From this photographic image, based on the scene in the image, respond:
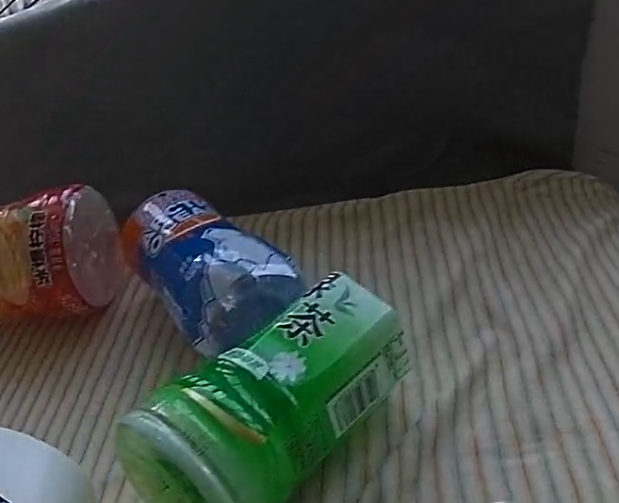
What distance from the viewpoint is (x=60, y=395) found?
0.30 m

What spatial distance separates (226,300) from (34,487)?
11.9cm

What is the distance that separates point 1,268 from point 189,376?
0.19 m

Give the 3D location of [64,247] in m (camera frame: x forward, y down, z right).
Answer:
(0.311, -0.005, -0.139)

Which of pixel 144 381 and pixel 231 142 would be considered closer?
pixel 144 381

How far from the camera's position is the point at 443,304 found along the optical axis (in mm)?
305

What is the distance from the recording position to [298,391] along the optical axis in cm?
20.2

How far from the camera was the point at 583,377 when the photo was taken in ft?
0.81

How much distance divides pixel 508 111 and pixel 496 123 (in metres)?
0.01

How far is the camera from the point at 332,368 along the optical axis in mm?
214

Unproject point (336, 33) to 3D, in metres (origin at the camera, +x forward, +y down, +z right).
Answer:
(0.406, -0.161, 0.023)

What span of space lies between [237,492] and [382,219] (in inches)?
9.41

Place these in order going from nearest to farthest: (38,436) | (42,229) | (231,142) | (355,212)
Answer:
1. (38,436)
2. (42,229)
3. (355,212)
4. (231,142)

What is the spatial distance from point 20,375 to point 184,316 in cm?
13.2

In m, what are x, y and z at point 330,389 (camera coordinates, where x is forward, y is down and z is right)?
(0.211, 0.051, 0.008)

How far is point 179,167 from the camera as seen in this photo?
0.46 meters

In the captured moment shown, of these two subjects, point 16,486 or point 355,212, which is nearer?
point 16,486

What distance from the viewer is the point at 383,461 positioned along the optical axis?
227 millimetres

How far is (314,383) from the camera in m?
0.21

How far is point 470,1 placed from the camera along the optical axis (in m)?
0.39

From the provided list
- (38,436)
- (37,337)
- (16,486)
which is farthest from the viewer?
(37,337)

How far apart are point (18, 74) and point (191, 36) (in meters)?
0.15

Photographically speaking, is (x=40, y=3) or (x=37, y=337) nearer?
(x=37, y=337)
